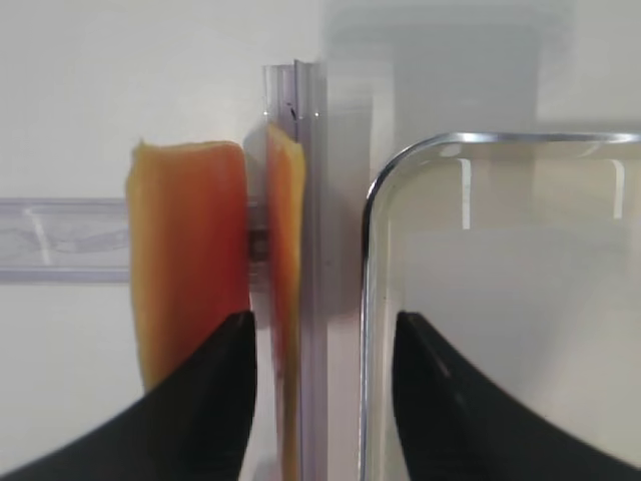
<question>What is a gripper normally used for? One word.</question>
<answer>Grasping</answer>
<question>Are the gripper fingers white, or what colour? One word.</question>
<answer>Black</answer>
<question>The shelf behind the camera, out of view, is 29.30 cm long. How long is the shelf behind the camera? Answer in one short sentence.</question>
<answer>The shelf is 29.30 cm long.</answer>
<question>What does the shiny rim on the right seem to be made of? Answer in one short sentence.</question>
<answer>It seems to be made of metal.</answer>
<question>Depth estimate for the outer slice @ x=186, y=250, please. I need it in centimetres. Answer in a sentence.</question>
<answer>The outer slice @ x=186, y=250 sits about 11.1cm away.</answer>
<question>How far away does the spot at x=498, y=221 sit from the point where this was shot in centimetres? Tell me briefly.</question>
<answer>Estimated at 18.8cm.</answer>
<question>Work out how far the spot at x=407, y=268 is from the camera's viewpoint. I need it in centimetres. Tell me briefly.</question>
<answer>Maybe 19.4cm.</answer>
